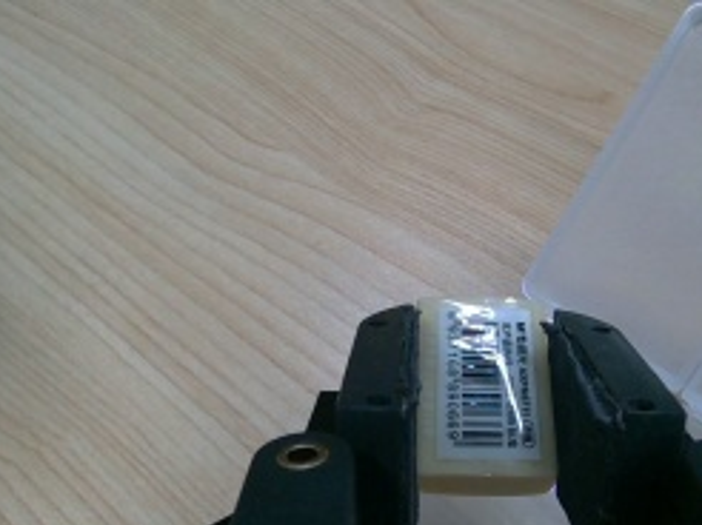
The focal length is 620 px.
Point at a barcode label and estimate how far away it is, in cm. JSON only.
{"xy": [486, 335], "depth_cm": 10.4}
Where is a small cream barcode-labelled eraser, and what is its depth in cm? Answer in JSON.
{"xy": [486, 432], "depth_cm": 9.4}
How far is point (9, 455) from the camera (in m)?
0.143
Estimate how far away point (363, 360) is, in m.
0.088
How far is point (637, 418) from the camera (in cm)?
7.3
